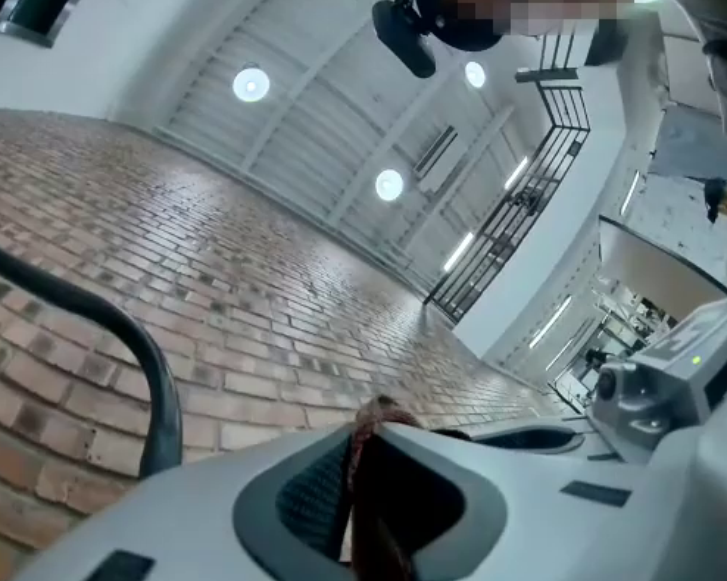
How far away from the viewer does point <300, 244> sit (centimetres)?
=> 185.1 cm
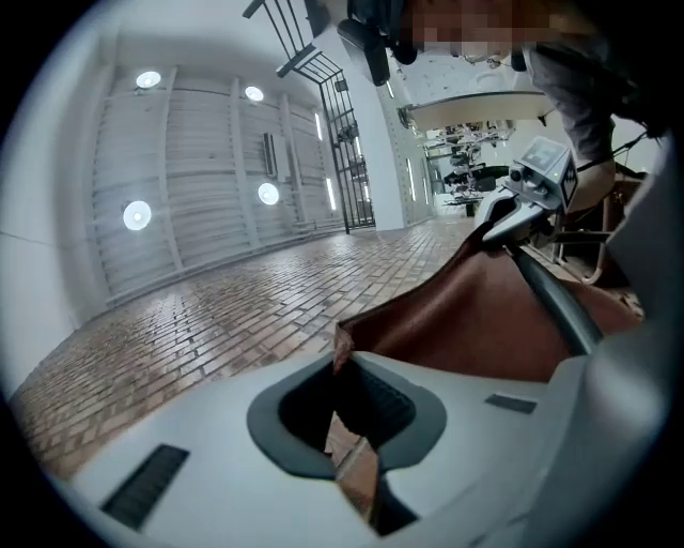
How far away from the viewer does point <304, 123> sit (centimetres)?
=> 487.8 cm
